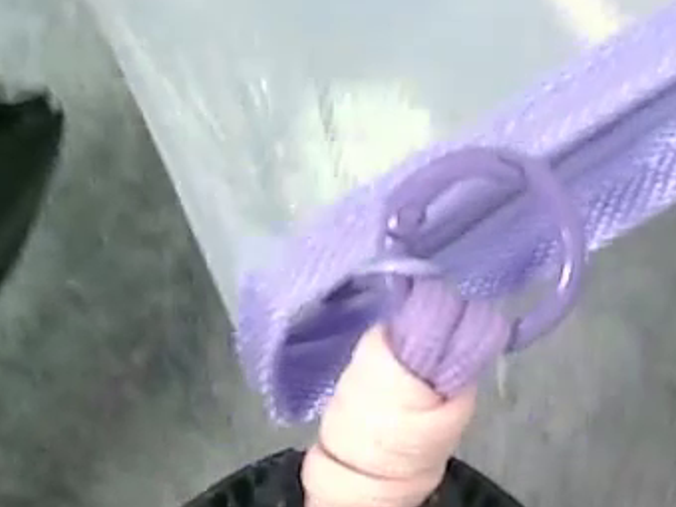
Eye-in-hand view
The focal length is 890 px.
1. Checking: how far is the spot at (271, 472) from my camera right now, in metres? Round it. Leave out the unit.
0.12
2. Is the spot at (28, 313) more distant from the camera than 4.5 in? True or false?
True.
